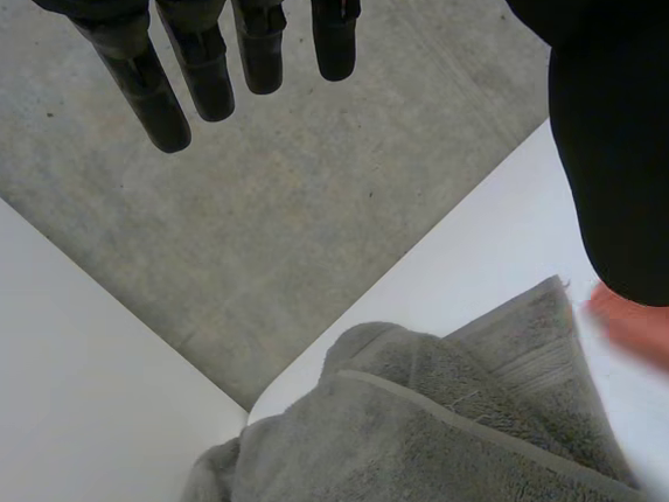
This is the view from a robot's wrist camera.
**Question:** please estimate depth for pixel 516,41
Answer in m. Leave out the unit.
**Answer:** 0.643

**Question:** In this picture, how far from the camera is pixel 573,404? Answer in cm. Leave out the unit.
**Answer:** 24.6

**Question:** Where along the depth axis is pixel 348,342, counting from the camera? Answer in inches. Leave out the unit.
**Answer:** 20.6

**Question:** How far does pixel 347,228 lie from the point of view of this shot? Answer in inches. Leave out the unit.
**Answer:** 26.3

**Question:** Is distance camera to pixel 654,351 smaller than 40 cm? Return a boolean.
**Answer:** True

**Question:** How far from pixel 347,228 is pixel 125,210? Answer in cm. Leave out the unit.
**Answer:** 30.7

